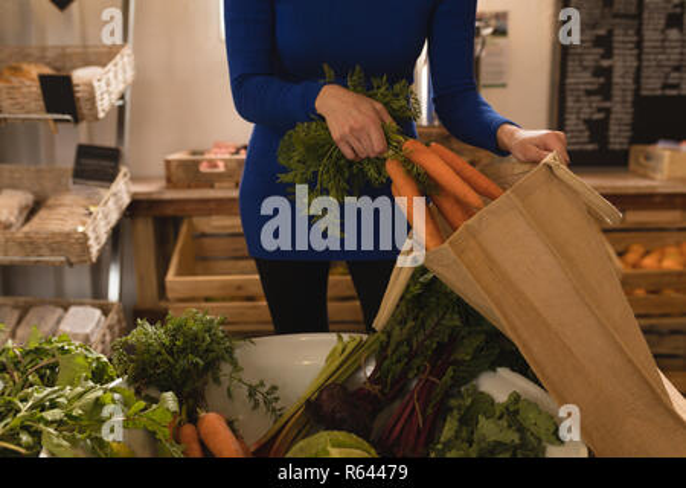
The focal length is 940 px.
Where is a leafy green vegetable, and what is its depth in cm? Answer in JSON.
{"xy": [188, 360], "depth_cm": 157.3}
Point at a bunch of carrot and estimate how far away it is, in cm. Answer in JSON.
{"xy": [447, 185], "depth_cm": 148.8}
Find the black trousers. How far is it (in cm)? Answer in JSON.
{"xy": [311, 288], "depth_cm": 197.1}
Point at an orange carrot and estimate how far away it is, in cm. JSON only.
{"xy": [409, 209], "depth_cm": 146.8}
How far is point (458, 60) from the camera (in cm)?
194.3
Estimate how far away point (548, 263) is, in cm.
137.6
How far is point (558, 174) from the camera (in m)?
1.38
